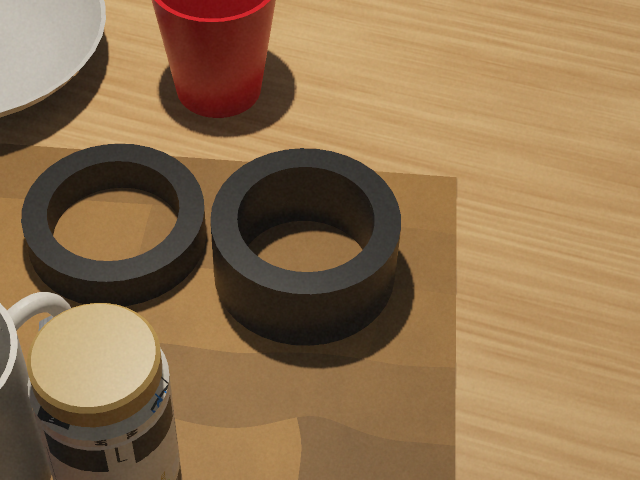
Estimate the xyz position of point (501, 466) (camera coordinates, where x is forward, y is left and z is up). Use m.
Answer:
(0.631, -0.094, -0.118)

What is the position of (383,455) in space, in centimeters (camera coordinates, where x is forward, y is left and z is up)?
(63.3, -3.3, -11.2)

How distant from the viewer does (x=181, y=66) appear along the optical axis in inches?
29.61

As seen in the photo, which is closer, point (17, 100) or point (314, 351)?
point (314, 351)

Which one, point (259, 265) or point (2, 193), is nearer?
point (259, 265)

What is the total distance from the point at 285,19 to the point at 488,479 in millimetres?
372

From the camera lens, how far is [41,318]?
0.682 meters

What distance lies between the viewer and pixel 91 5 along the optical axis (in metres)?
0.809

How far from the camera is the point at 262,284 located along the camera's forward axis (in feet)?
2.103

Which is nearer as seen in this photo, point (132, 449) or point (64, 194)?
point (132, 449)

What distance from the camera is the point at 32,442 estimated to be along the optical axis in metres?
0.579

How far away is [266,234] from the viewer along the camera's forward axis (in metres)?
0.725

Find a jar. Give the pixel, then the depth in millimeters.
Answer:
[103, 396], 506 millimeters

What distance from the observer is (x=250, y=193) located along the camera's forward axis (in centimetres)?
68.7

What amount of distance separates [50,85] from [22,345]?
0.193 m

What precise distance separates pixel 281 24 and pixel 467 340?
0.285 meters

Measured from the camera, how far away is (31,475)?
1.933 ft

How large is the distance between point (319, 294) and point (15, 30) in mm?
328
